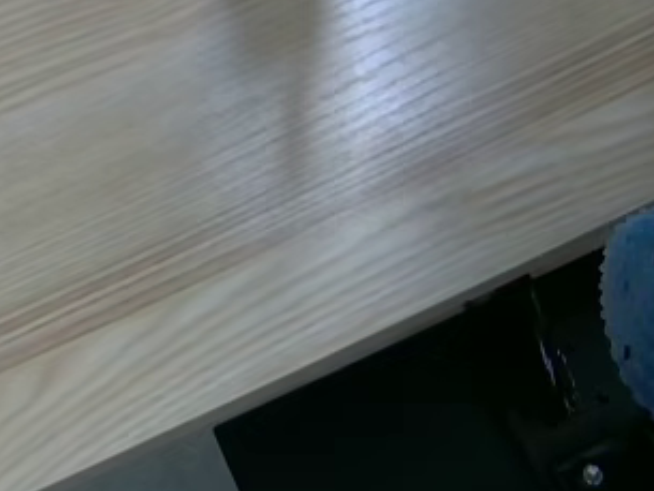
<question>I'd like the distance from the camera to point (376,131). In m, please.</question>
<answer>Roughly 0.274 m from the viewpoint.</answer>
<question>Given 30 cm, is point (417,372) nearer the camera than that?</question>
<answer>no</answer>
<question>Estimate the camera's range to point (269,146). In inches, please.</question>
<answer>Roughly 10.7 in.</answer>
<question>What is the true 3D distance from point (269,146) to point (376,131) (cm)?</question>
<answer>Just about 3.5 cm.</answer>
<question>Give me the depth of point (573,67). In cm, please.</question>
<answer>It's roughly 28.3 cm from the lens.</answer>
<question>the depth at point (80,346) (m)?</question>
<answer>Depth: 0.248 m.</answer>
